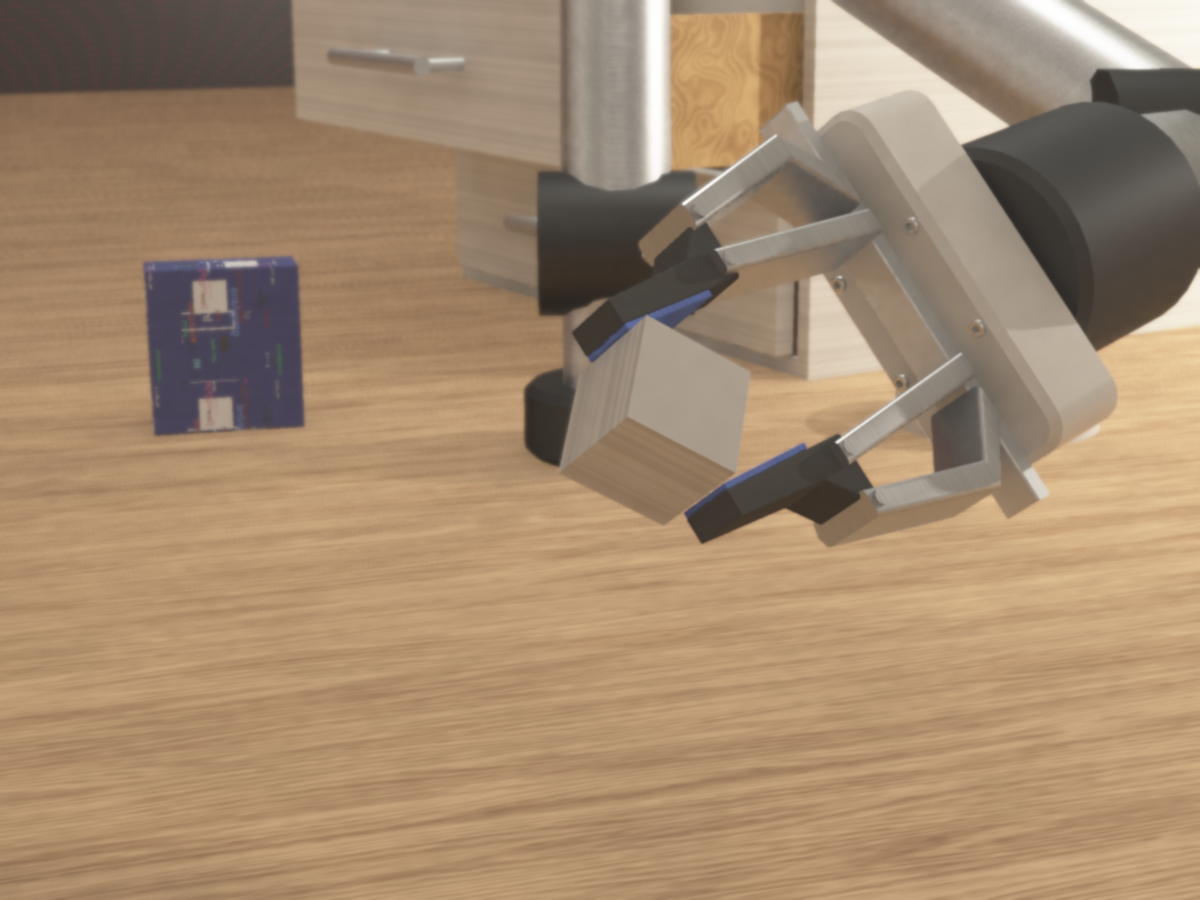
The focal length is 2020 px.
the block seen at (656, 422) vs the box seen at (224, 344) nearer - the block
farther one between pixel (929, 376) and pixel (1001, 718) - pixel (1001, 718)
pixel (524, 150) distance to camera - 1112 millimeters
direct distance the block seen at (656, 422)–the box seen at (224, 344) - 574 millimeters
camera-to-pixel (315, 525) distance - 863 millimeters
